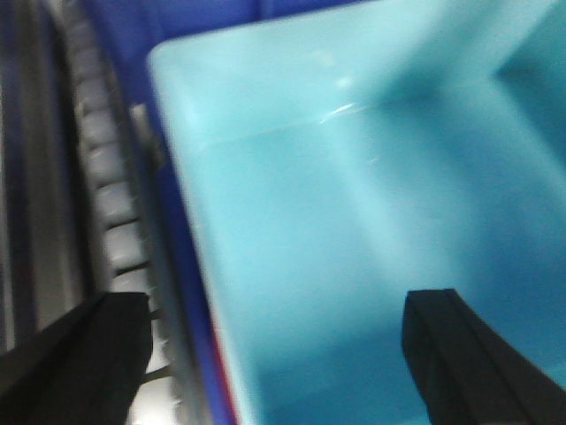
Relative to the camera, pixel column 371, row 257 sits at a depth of 31 centimetres.
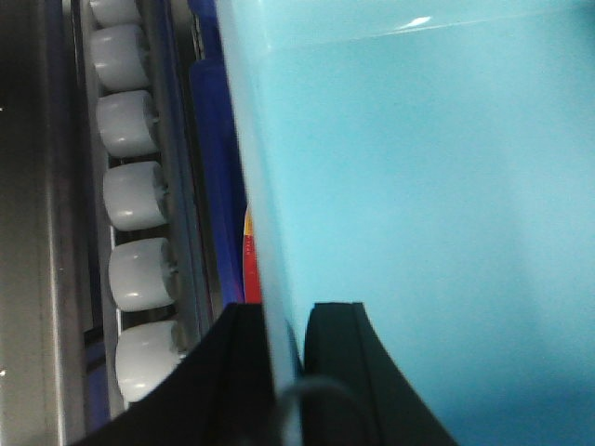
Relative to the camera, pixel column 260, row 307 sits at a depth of 10 centimetres.
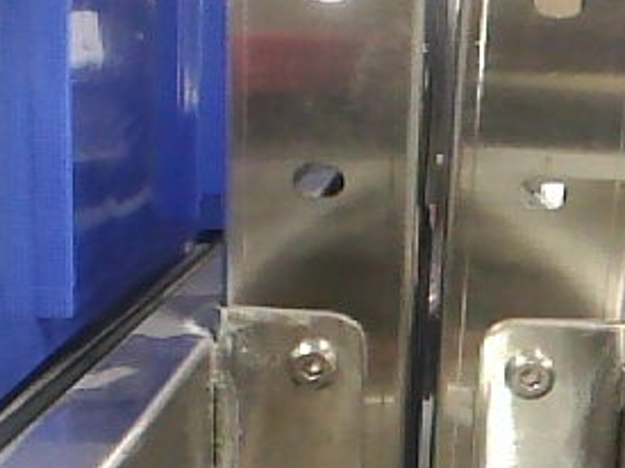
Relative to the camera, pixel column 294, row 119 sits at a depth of 27 centimetres.
